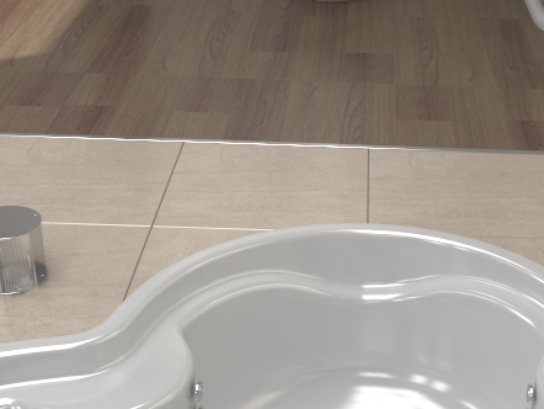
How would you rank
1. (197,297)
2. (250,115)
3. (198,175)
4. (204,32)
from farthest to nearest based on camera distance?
(204,32), (250,115), (198,175), (197,297)

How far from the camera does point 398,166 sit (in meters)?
2.86

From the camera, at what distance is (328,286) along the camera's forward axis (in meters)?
2.53

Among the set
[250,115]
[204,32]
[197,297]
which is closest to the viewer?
[197,297]

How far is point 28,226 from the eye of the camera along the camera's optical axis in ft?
7.50

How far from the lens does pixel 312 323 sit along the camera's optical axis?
8.30 ft

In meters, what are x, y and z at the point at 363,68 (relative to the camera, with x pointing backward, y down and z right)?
(-3.54, -0.44, 0.30)

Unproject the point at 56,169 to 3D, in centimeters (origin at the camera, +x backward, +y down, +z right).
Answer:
(-285, -9, -54)

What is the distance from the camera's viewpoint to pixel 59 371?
6.90 ft

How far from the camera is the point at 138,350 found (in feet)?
7.19

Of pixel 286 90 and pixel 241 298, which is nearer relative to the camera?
pixel 241 298

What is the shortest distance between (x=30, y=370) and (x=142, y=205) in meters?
0.67

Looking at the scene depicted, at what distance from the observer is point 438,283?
2.47 m

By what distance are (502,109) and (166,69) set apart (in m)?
1.06

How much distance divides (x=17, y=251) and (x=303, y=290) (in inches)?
24.7

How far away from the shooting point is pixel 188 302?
235 centimetres

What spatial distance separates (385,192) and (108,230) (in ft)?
2.24

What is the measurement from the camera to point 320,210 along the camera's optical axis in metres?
2.63

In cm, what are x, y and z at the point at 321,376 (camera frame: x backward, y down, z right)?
(-258, 41, 12)

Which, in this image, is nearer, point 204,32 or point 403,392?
point 403,392

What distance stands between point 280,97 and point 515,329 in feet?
4.08

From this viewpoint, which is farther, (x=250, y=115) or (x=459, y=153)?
(x=250, y=115)

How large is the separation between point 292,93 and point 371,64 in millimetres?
370
